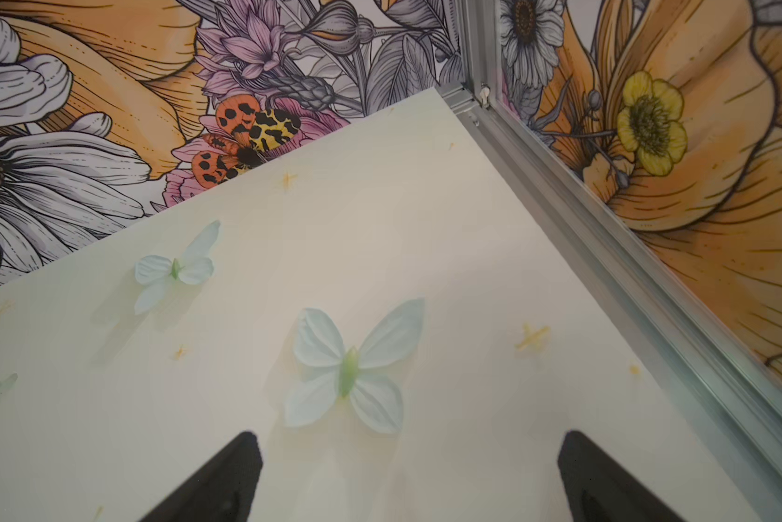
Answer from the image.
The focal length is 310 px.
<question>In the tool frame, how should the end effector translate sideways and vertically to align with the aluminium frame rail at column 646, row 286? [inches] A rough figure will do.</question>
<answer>Right 7 inches and down 1 inch.</answer>
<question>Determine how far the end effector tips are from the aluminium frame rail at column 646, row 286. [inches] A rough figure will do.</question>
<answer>8 inches.</answer>
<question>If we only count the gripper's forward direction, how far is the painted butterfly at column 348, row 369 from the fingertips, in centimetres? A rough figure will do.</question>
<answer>10 centimetres.</answer>
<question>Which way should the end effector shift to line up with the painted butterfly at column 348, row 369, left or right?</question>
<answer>Left.</answer>
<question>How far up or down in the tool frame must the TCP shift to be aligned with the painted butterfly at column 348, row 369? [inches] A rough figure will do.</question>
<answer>Move 3 inches down.</answer>
